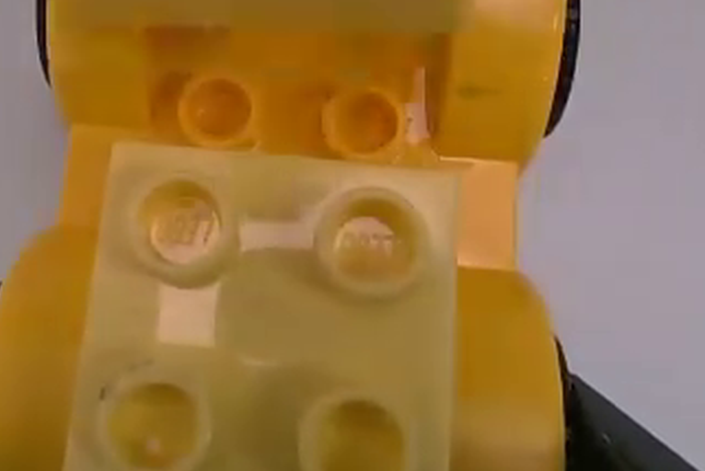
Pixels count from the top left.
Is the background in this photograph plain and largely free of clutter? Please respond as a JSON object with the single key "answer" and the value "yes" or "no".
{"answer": "yes"}
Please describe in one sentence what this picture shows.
The picture shows a close-up view of a pale yellow studded toy brick resting on a deeper yellow-orange plastic toy piece with rounded sides and black edges, against a plain greyish background.
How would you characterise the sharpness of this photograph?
The image is somewhat soft and blurred, with little fine detail.
I need to know whether the pale yellow brick at [274, 377] is less than 0.5 inches from the hand's fingertips. (yes/no)
no
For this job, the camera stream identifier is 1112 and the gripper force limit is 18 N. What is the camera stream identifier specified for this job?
The identifier is 1112.
